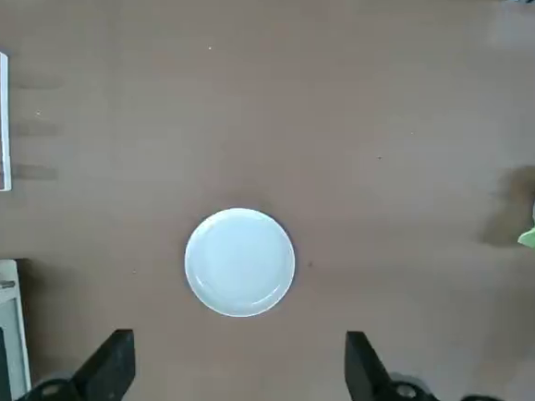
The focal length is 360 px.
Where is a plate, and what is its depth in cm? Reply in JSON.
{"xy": [239, 252], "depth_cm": 61.0}
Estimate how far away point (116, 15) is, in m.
0.59
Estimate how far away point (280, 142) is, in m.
0.60
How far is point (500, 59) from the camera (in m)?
0.59
